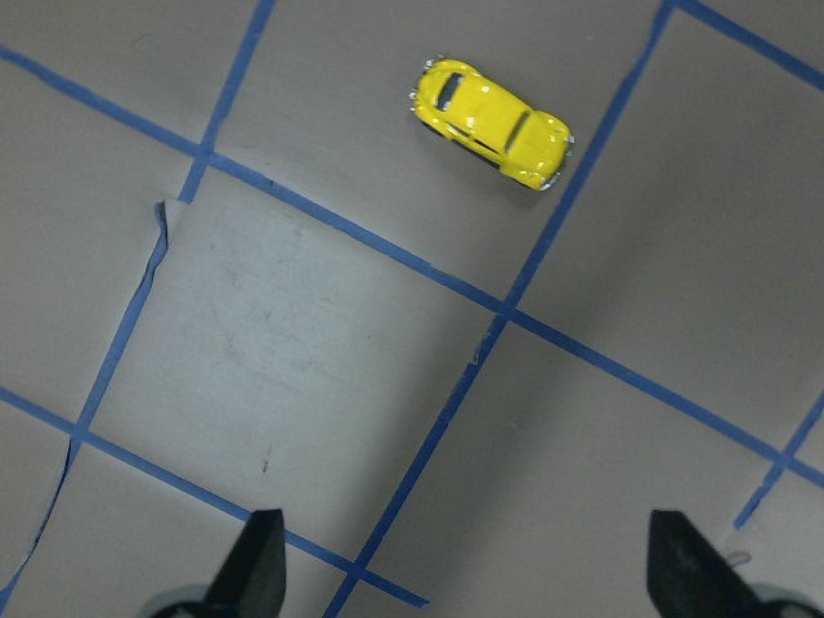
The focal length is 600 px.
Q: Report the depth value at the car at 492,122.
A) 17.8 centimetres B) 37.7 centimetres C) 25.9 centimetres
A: B)
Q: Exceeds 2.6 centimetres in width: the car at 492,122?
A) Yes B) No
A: A)
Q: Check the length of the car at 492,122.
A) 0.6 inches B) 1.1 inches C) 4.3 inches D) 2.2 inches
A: C)
